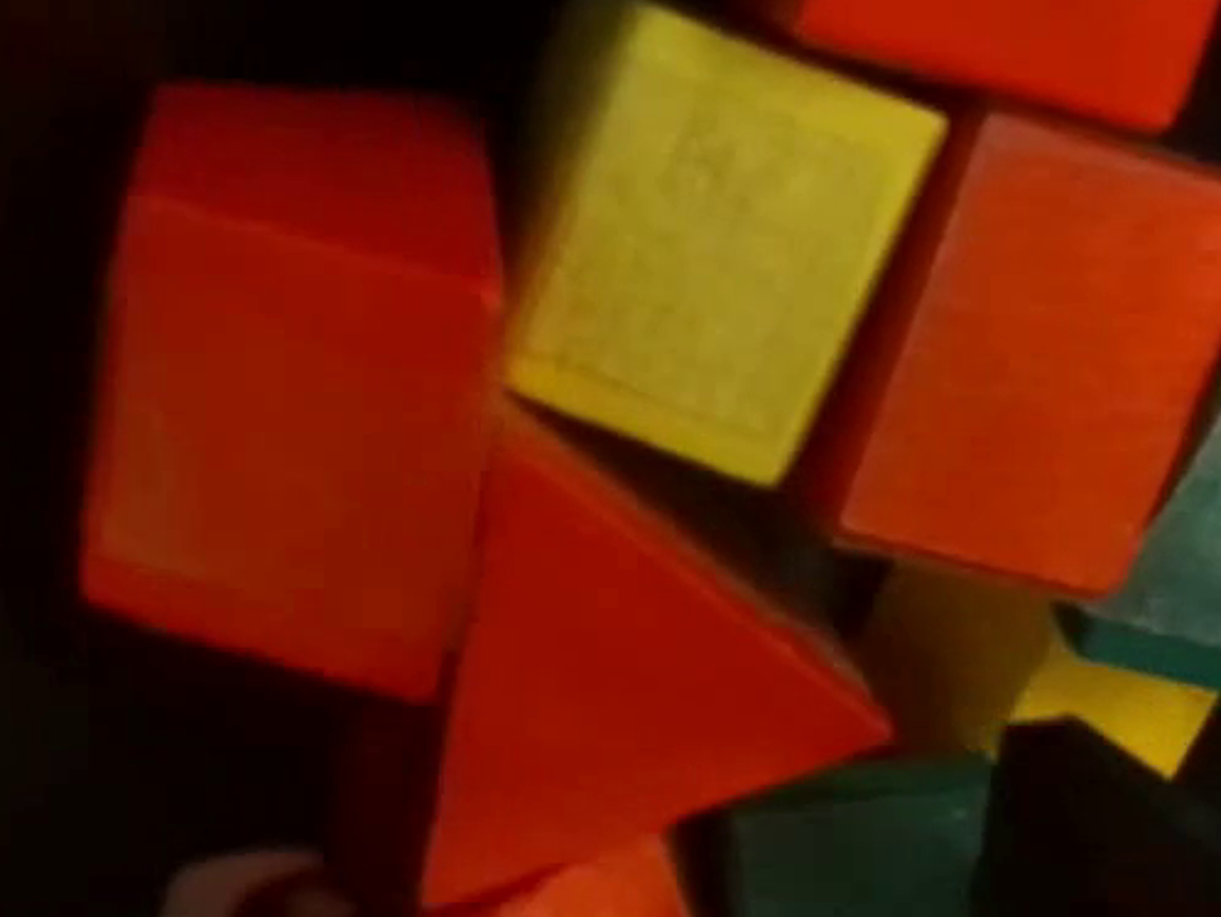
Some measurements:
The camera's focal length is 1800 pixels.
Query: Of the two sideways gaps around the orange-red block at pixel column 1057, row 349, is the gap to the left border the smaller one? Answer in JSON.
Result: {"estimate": "no"}
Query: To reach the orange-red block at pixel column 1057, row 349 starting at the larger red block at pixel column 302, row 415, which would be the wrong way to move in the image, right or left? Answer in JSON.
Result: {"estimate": "left"}
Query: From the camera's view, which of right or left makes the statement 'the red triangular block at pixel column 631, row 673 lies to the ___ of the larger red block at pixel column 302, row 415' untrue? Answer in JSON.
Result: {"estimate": "left"}
